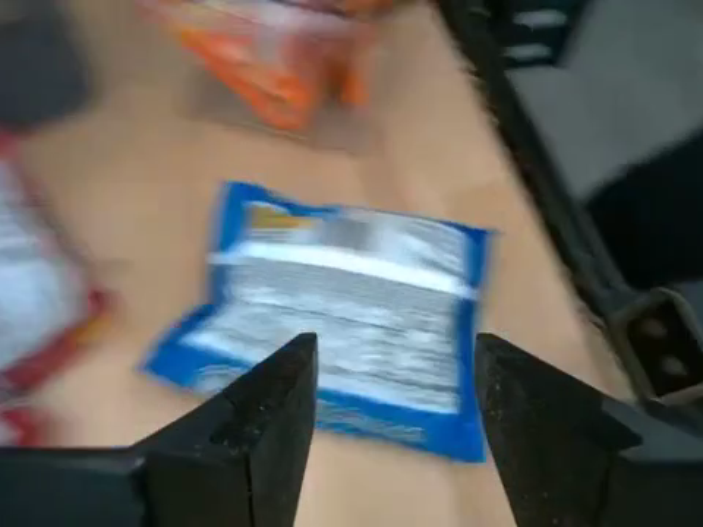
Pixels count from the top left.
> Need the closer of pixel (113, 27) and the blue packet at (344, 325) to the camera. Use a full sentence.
For pixel (113, 27) versus the blue packet at (344, 325), closer to the camera is the blue packet at (344, 325).
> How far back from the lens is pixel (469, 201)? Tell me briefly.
The estimated depth of pixel (469, 201) from the camera is 0.290m.
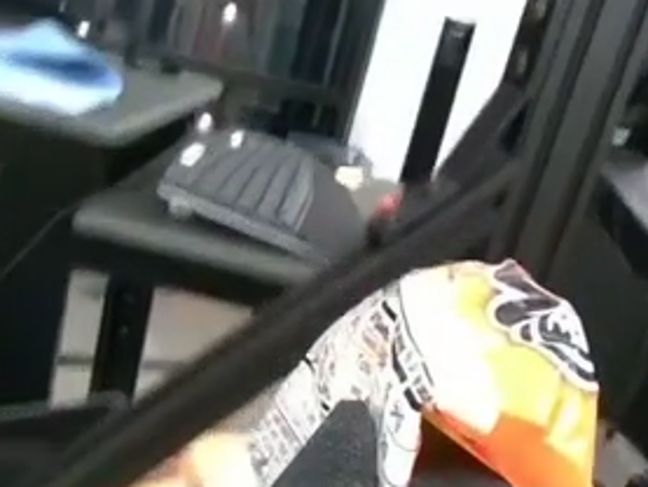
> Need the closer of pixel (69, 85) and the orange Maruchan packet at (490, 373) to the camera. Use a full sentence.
For pixel (69, 85) versus the orange Maruchan packet at (490, 373), closer to the camera is the orange Maruchan packet at (490, 373).
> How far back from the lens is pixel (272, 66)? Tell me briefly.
The estimated depth of pixel (272, 66) from the camera is 3.252m.
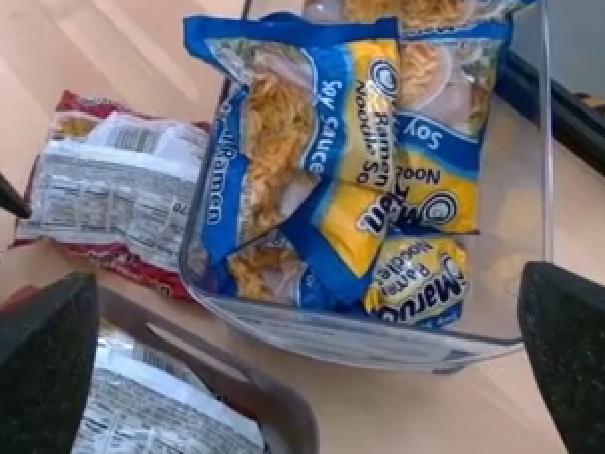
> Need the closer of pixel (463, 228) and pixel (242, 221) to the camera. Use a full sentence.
For pixel (463, 228) versus pixel (242, 221), closer to the camera is pixel (242, 221).
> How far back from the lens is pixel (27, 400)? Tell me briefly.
The estimated depth of pixel (27, 400) from the camera is 0.079m.
